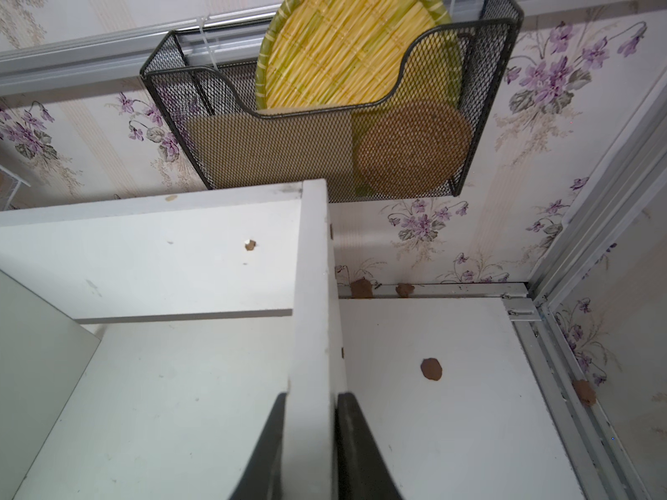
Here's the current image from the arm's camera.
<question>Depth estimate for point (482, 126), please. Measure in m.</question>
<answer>0.238 m</answer>
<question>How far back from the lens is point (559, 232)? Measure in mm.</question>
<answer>456 mm</answer>
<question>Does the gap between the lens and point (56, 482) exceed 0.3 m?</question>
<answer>no</answer>
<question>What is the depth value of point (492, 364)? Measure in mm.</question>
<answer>424 mm</answer>
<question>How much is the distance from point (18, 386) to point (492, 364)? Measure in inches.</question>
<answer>19.7 in</answer>
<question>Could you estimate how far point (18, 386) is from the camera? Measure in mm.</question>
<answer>149 mm</answer>
